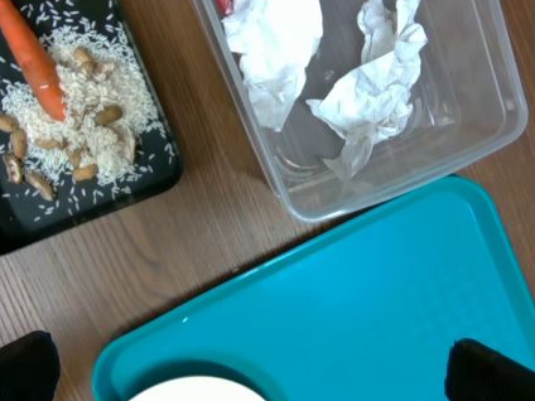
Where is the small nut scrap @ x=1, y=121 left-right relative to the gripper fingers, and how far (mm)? My estimate is 213 millimeters left.
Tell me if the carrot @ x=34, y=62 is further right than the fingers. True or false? false
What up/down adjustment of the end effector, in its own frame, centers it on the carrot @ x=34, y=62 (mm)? Move the gripper 36 millimeters up.
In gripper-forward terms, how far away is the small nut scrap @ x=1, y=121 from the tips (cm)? 26.8 centimeters forward.
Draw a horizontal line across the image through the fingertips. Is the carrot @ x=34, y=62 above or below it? In the image, the carrot @ x=34, y=62 is above the fingertips.
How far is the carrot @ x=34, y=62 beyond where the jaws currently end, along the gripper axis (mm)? It's 268 millimeters.
